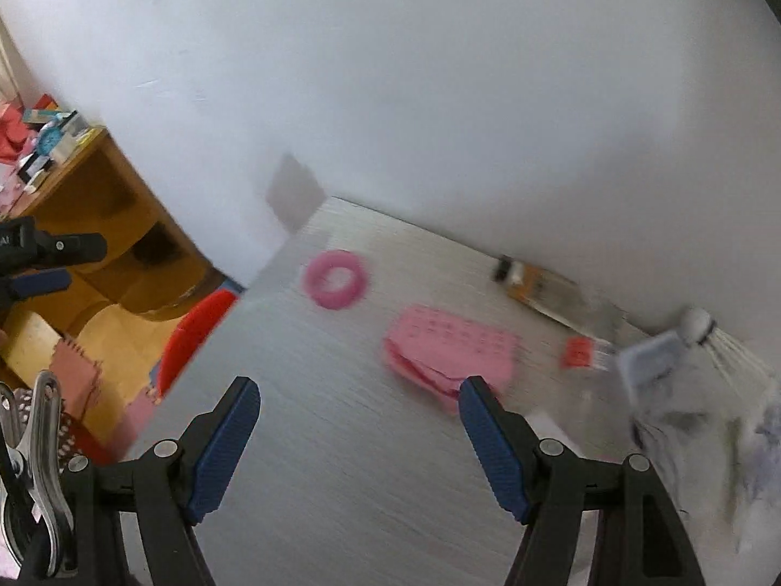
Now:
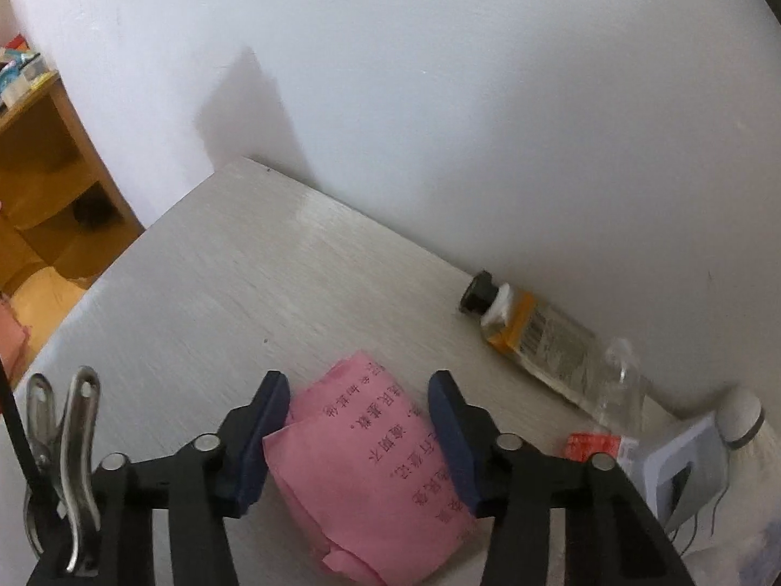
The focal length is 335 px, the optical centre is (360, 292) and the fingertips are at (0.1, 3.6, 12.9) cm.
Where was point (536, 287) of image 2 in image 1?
[536, 260]
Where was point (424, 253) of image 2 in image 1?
[458, 245]
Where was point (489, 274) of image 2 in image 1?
[506, 256]
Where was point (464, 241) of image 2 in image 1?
[485, 236]
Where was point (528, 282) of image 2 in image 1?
[530, 257]
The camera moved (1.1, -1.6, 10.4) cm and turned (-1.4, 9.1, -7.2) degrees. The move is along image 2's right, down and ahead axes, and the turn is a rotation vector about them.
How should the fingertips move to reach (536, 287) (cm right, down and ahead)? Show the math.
In image 1: (536, 260)
Lens distortion: too large to triangulate
Depth ≈ 13.9 cm
Right of the camera ≈ 8.1 cm
Down from the camera ≈ -0.2 cm
From the fingertips = (right, down, depth) − fingertips = (8.1, -0.2, 13.9) − (0.1, 3.6, 12.9) = (8.0, -3.8, 1.0) cm
Would closing now pinch that exact spot? no
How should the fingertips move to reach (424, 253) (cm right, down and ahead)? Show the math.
In image 1: (458, 245)
Lens distortion: too large to triangulate
Depth ≈ 16.0 cm
Right of the camera = (x − centre x) × depth / focal length = (424 − 360) × 16.0 / 335 = 3.1 cm
Down from the camera = (y − centre y) × depth / focal length = (253 − 292) × 16.0 / 335 = -1.9 cm
From the fingertips = (right, down, depth) − fingertips = (3.1, -1.9, 16.0) − (0.1, 3.6, 12.9) = (3.0, -5.5, 3.1) cm
Would closing now pinch that exact spot? no
